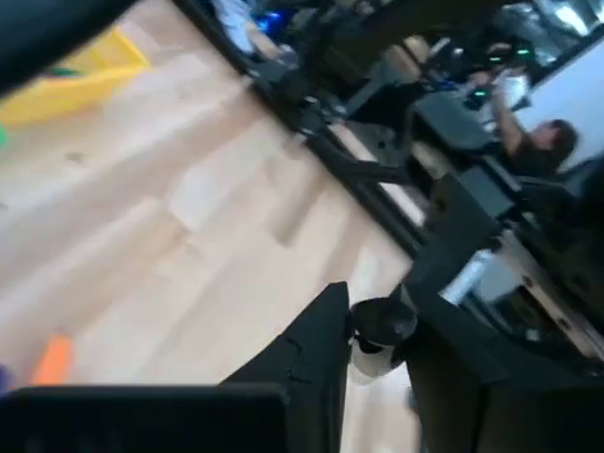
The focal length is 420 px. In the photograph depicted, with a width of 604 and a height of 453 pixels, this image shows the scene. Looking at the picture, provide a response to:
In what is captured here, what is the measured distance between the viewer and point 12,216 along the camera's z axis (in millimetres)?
284

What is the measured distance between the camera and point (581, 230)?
5.44 inches

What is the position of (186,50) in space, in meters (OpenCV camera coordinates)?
(-0.144, -0.222, 0.540)

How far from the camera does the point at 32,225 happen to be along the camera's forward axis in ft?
0.947

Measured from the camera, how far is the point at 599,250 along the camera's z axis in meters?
0.134

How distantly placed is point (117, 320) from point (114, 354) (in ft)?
0.079

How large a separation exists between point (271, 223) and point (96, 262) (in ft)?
0.653

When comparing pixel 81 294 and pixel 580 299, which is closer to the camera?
pixel 580 299

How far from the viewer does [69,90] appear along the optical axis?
12.19 inches

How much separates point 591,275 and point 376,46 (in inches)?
17.83

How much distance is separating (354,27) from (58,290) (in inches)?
17.54

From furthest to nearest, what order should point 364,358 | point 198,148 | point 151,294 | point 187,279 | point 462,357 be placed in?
point 198,148 → point 187,279 → point 151,294 → point 364,358 → point 462,357

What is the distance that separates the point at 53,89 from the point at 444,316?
0.993 feet

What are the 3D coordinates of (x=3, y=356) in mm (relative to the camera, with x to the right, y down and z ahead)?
(-162, 71, 239)

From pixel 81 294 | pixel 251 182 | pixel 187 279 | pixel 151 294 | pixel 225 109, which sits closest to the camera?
pixel 81 294

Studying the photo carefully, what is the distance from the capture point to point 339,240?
54.8 cm

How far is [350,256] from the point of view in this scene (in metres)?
0.549

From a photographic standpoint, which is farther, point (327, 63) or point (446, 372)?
point (327, 63)

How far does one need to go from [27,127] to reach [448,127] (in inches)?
12.26

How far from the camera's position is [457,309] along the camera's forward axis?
84mm

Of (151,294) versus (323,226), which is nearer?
(151,294)

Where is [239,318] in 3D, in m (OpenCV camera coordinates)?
(-0.053, 0.080, 0.364)

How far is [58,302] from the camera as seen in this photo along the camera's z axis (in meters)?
0.273
